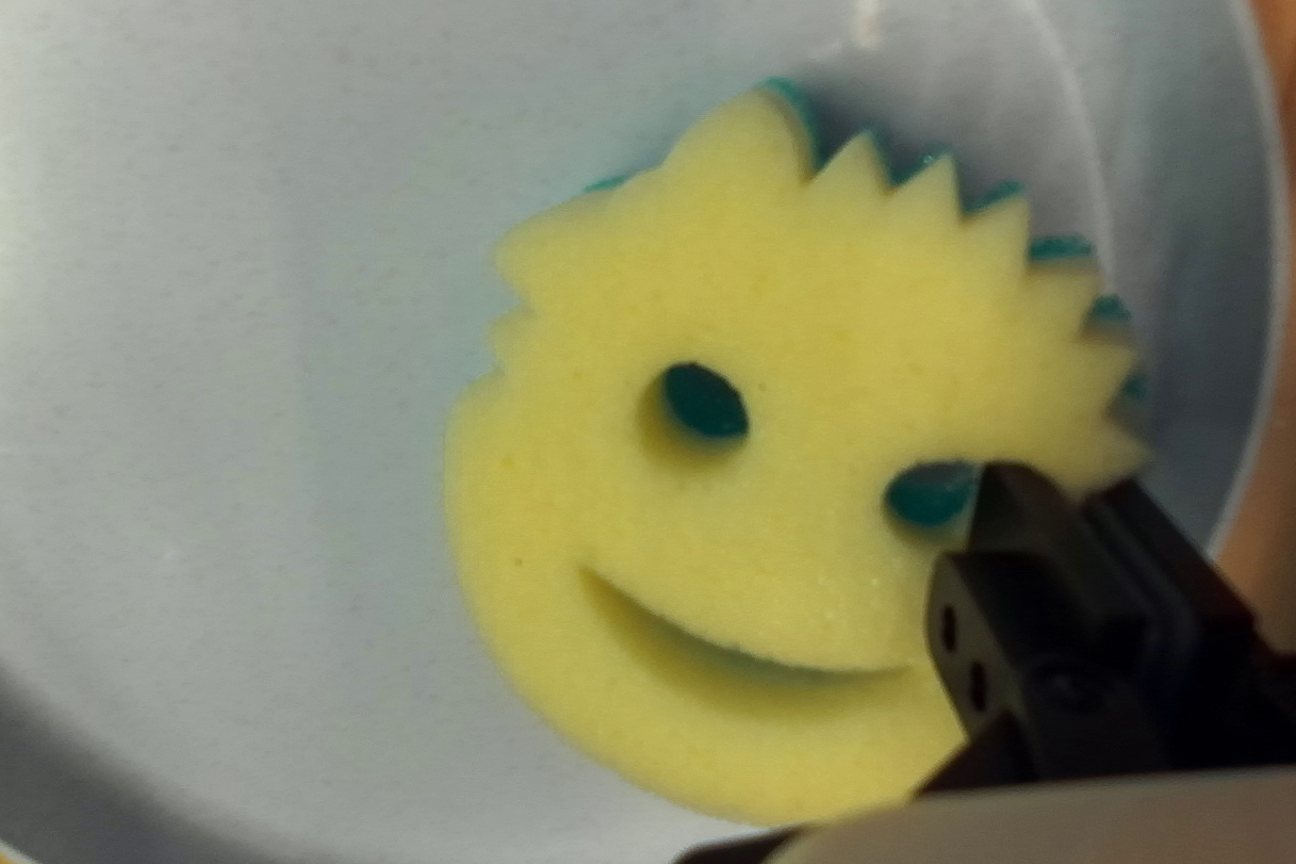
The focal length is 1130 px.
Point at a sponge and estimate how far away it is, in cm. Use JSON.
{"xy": [688, 549], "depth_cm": 16.3}
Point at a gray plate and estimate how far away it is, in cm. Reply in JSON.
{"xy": [133, 487], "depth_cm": 20.1}
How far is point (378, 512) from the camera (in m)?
0.207
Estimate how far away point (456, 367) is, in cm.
19.3
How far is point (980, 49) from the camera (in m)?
0.169
